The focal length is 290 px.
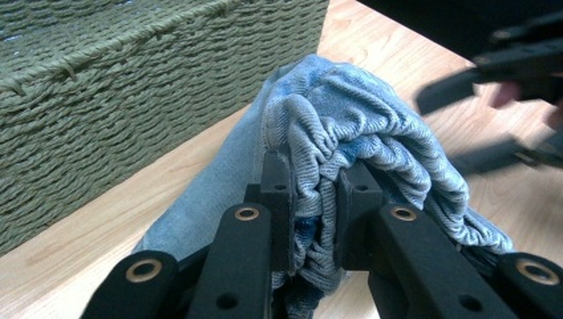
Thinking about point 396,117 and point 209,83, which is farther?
point 209,83

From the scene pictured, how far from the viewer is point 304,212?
0.301 ft

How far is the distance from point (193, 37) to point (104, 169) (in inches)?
4.89

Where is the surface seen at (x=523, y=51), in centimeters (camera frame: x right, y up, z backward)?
(15.4, 6.9, -18.2)

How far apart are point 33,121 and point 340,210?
0.605 ft

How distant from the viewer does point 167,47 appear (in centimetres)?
20.0

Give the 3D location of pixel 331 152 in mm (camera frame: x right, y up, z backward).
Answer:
(16, 2, -90)

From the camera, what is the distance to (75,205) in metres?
0.226

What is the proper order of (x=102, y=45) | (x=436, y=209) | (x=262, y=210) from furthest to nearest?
1. (x=102, y=45)
2. (x=436, y=209)
3. (x=262, y=210)

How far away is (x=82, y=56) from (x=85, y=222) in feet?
0.438

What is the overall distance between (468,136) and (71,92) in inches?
14.54

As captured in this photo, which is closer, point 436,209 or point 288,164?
point 288,164

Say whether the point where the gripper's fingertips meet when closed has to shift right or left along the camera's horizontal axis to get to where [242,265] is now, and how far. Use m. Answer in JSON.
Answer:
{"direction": "left", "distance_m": 0.017}

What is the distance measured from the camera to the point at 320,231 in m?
0.095

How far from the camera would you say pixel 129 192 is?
246 mm

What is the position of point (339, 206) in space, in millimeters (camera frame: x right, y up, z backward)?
(18, -14, -89)

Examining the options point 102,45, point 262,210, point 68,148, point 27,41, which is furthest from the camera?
point 27,41

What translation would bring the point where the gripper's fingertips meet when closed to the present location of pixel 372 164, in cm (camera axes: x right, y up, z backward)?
(2.0, 0.6, 2.0)

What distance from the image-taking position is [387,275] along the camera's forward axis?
0.074 m

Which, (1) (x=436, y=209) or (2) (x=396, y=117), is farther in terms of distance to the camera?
(1) (x=436, y=209)

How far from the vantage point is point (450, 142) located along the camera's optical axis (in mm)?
315

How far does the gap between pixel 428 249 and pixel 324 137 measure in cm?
4.2

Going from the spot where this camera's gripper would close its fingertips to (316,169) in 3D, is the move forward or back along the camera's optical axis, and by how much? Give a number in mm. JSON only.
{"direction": "back", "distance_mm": 25}

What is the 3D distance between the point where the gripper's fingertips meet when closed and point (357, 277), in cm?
14.6

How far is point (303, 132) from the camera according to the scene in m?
0.091

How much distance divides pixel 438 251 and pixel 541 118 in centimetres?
41.1

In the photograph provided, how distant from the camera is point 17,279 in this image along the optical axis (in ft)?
0.656
